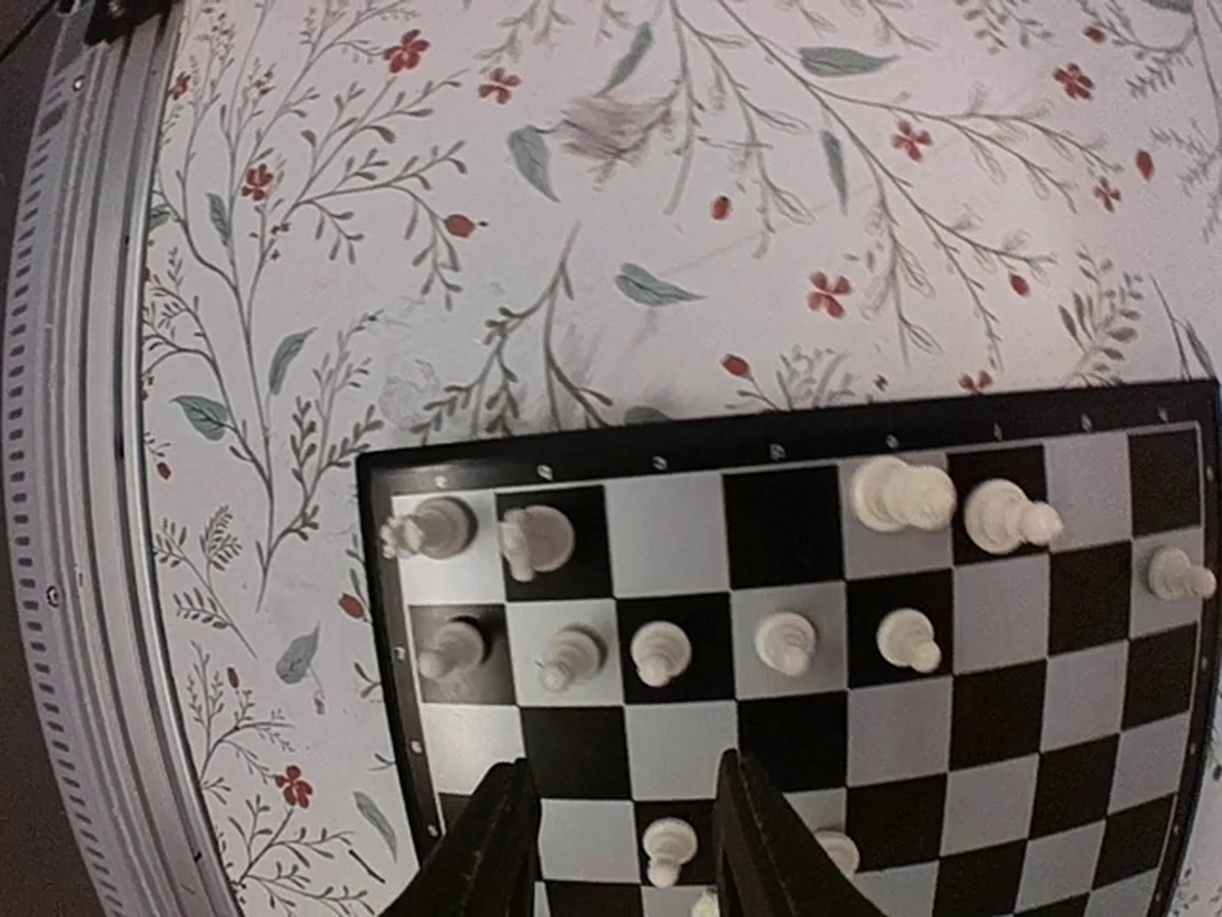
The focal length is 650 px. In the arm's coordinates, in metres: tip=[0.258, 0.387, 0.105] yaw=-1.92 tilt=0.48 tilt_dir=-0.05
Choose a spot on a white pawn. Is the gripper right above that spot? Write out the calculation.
White pawn: at (1003, 520)
Spot straight below the gripper: (663, 657)
Offset right in the image ~ 0.089 m
Offset up in the image ~ 0.034 m
Image right, in the arm's axes = (cos(yaw), sin(yaw)) = (cos(-1.92), sin(-1.92)) = (-0.342, -0.940)
Image up, in the arm's axes = (-sin(yaw), cos(yaw)) = (0.940, -0.342)
Move = offset right * image right + offset up * image up = 0.089 * (-0.342, -0.940) + 0.034 * (0.940, -0.342) = (0.002, -0.095) m
New position = tip + move = (0.258, 0.387) + (0.002, -0.095) = (0.260, 0.292) m
Distance to move = sqrt(0.002**2 + (-0.095)**2) = 0.095 m
Lined up (within 0.02 m)? 0.095 >= 0.02, so no
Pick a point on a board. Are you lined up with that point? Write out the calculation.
Board: at (1020, 778)
Spot straight below the gripper: (663, 657)
Offset right in the image ~ 0.110 m
Offset up in the image ~ -0.048 m
Image right, in the arm's axes = (cos(yaw), sin(yaw)) = (cos(-1.92), sin(-1.92)) = (-0.342, -0.940)
Image up, in the arm's axes = (-sin(yaw), cos(yaw)) = (0.940, -0.342)
Move = offset right * image right + offset up * image up = 0.110 * (-0.342, -0.940) + (-0.048) * (0.940, -0.342) = (-0.083, -0.087) m
New position = tip + move = (0.258, 0.387) + (-0.083, -0.087) = (0.175, 0.300) m
Distance to move = sqrt((-0.083)**2 + (-0.087)**2) = 0.120 m
Lined up (within 0.02 m)? 0.120 >= 0.02, so no
